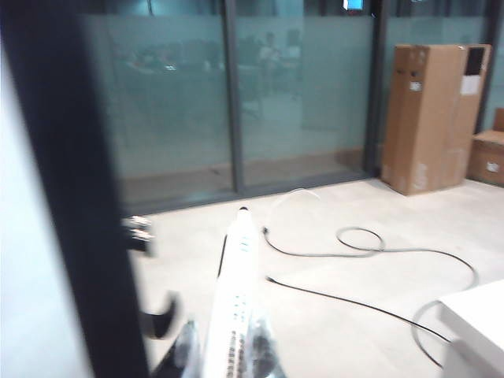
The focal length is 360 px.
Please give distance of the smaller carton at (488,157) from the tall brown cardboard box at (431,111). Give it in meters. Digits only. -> 0.718
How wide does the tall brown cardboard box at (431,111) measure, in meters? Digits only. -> 0.609
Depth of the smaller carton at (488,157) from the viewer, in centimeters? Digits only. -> 268.4
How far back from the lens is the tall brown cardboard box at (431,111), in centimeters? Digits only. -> 237.0
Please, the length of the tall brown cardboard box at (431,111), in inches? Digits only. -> 39.2
